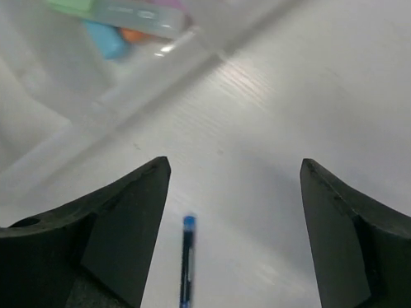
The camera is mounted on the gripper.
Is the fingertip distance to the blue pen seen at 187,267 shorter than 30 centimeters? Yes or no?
Yes
